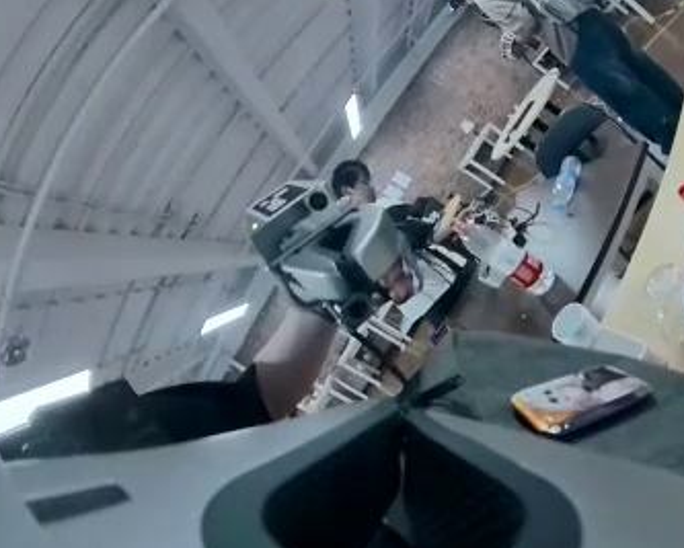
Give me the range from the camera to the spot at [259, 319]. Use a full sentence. Relative to the camera, the spot at [259, 319] sits at a depth of 4.23 m.
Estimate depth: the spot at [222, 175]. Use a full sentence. The range from the camera to the spot at [222, 175] is 2.94 m.
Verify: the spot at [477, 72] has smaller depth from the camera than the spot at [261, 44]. no
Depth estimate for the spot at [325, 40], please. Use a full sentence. Measured from the camera, the spot at [325, 40] is 2.82 m away.
